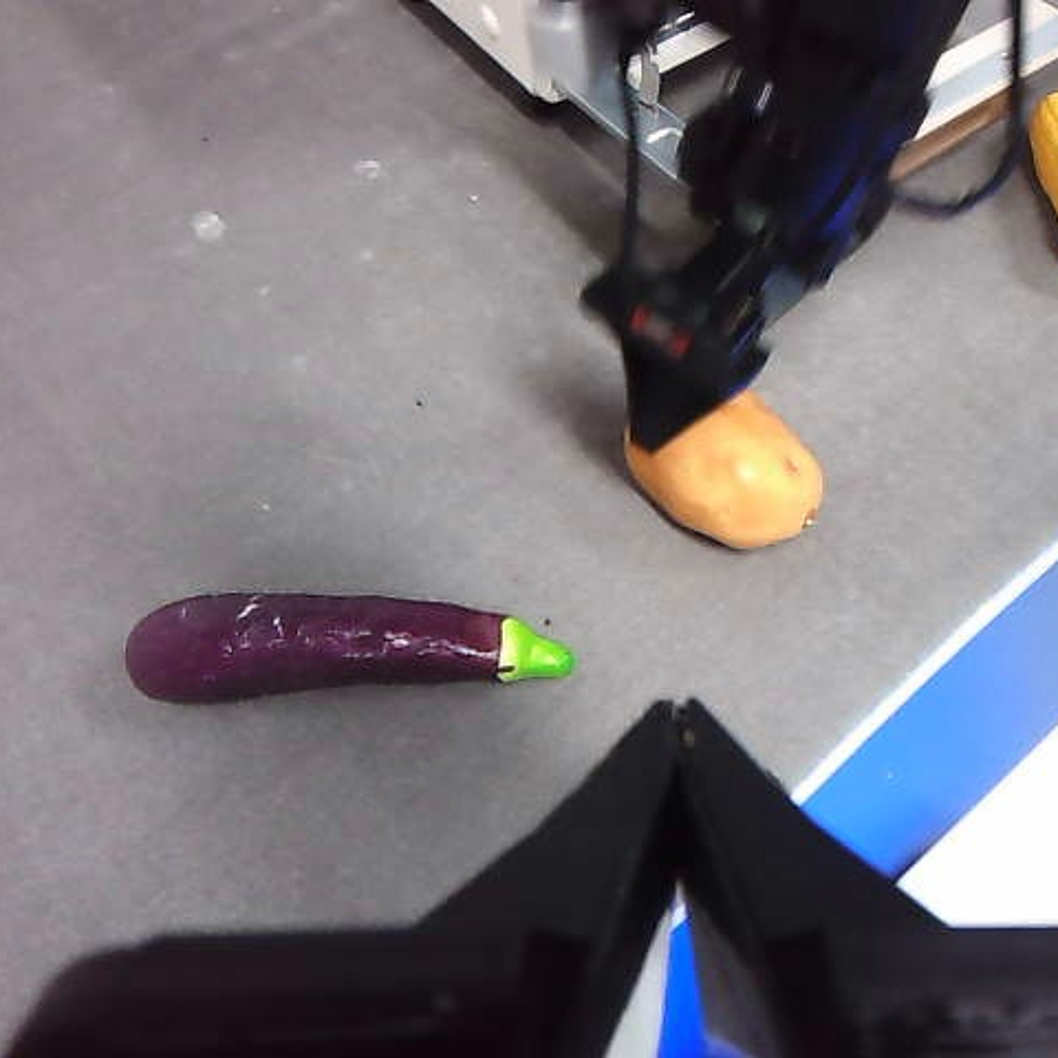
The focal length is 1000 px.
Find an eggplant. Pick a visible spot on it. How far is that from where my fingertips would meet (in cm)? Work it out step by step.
Where the fingertips would meet: at (683, 771), depth ≈ 12.3 cm
Eggplant: at (206, 649), depth ≈ 37.7 cm
Ahead = object depth - fingertip depth = 37.7 - 12.3 = 25.4 cm
Right of the fingertips ≈ -17.7 cm
Down from the fingertips ≈ 1.5 cm
Straight-line distance = sqrt(ahead^2 + right^2 + down^2) = sqrt(25.4^2 + (-17.7)^2 + 1.5^2) = 31.0 cm
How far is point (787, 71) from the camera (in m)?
0.34
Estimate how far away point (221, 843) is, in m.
0.38
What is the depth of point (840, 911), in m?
0.08
